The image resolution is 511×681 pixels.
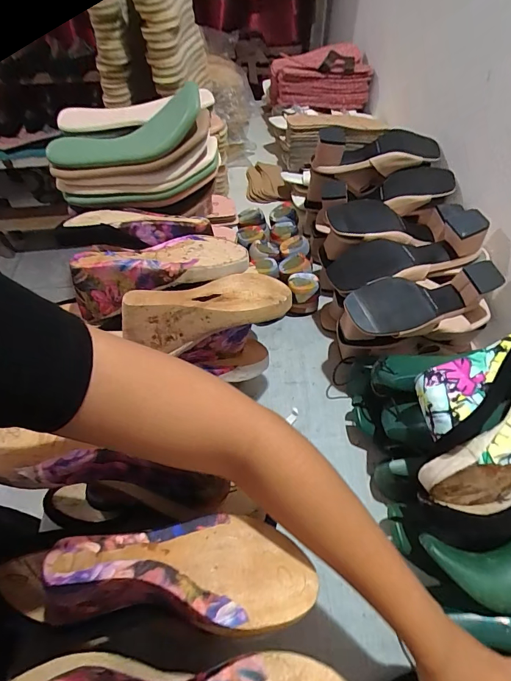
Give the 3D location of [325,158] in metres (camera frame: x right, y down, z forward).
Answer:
(0.134, -0.346, 0.719)

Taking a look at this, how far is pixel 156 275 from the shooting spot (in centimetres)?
48.2

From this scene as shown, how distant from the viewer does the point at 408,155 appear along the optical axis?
69.7 cm

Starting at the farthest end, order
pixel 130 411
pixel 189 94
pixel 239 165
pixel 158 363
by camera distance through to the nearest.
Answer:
pixel 239 165 → pixel 189 94 → pixel 158 363 → pixel 130 411

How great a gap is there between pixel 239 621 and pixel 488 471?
0.285 m

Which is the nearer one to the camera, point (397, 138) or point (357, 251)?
point (357, 251)

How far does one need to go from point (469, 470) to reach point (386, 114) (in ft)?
3.153

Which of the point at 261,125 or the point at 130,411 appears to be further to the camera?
the point at 261,125

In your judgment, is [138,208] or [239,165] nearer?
[138,208]

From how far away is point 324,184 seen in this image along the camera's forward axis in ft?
2.607

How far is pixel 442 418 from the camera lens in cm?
39.8

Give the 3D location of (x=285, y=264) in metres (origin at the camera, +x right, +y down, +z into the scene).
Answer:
(0.059, -0.149, 0.737)

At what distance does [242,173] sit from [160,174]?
58.4cm

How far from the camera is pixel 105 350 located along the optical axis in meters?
0.222

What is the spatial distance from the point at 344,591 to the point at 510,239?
0.549 meters

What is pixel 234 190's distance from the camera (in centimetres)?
101.3

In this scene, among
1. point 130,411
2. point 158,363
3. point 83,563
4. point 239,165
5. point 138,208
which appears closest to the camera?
point 130,411

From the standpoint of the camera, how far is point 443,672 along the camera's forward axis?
290 mm

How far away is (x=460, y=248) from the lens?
0.611m

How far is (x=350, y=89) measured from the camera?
42.04 inches

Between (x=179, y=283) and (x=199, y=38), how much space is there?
2.176ft

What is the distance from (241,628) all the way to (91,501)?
0.919ft

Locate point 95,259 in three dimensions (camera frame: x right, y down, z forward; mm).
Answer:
(-210, -107, 499)
